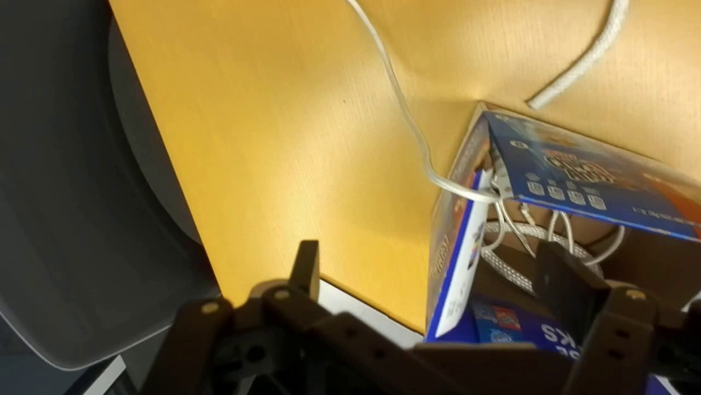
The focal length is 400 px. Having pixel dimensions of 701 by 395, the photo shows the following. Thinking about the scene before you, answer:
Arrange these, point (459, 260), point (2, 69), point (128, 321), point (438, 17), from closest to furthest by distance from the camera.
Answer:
point (459, 260) → point (438, 17) → point (2, 69) → point (128, 321)

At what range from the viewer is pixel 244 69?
1.643 feet

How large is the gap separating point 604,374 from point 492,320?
0.321 metres

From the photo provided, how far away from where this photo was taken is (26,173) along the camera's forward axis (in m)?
0.510

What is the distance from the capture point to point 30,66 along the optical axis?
20.05 inches

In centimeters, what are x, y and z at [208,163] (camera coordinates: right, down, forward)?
(-20.0, -5.0, 56.1)

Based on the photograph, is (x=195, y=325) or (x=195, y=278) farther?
(x=195, y=278)

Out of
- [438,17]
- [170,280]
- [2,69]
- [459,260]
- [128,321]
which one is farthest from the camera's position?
[170,280]

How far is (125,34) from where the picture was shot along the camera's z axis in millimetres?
508

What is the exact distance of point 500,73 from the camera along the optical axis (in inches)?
17.86

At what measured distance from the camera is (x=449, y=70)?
1.514ft

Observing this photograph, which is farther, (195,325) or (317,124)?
(317,124)

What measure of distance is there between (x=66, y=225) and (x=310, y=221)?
0.329m

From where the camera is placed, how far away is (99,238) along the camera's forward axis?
0.587m

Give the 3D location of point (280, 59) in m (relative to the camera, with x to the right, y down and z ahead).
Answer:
(-0.087, -0.170, 0.488)

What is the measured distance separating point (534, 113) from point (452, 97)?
0.096 meters

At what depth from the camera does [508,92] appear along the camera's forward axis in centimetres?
46.1

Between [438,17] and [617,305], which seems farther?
[438,17]

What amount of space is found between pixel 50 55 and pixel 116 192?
0.212m

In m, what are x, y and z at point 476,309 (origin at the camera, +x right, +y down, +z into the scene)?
(0.119, 0.104, 0.384)

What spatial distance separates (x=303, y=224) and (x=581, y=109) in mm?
376

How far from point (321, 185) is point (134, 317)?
1.076 feet

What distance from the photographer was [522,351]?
96 millimetres
